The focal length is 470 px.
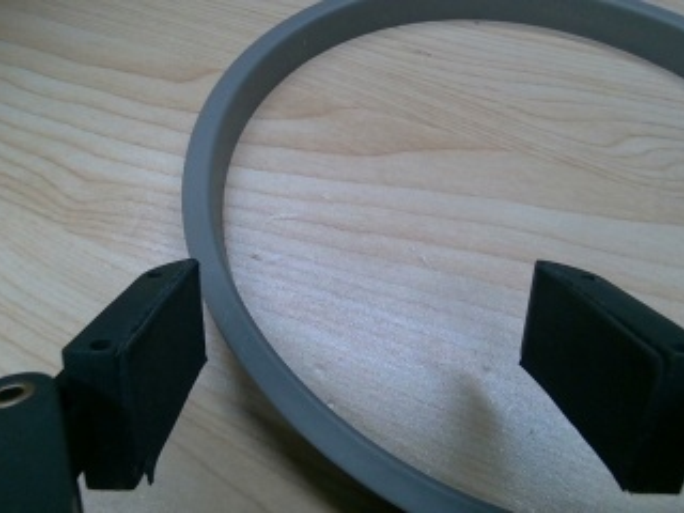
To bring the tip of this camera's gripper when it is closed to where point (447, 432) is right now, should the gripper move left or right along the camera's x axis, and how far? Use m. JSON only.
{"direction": "right", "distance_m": 0.020}

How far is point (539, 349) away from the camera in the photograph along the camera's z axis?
9.0 centimetres

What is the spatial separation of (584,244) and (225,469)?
11.7 centimetres

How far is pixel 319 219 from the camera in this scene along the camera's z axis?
0.14 meters

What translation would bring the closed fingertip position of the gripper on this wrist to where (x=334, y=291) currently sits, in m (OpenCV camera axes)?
(-0.007, 0.003, 0.015)

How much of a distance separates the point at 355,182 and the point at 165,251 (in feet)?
0.20

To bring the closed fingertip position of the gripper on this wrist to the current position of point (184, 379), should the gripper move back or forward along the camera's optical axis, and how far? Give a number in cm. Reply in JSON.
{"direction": "back", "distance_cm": 3.0}

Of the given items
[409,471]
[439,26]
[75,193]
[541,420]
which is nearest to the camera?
[409,471]

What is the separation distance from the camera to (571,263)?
0.14 m

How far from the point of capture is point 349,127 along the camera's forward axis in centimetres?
16.3

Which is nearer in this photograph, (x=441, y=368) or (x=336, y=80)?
(x=441, y=368)

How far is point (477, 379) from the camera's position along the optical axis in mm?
117

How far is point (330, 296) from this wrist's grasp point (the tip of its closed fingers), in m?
0.02

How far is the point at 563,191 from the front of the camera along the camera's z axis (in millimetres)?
152

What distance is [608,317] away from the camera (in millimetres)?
72

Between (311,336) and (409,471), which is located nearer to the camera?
(409,471)

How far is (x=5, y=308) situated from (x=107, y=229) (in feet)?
0.11

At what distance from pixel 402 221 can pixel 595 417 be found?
80mm

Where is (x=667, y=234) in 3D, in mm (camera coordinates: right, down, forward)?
(99, -7, 144)

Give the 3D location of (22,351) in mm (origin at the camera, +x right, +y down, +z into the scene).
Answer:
(-81, 24, 114)

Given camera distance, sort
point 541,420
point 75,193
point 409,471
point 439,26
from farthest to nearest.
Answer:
point 439,26
point 75,193
point 541,420
point 409,471

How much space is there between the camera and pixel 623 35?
0.19 metres

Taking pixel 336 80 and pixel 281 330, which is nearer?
pixel 281 330

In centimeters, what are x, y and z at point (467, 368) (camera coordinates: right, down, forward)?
(3.1, 2.8, 11.8)

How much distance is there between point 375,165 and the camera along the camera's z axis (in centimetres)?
15.4

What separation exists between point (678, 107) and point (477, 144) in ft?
0.27

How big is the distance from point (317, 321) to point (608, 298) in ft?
0.23
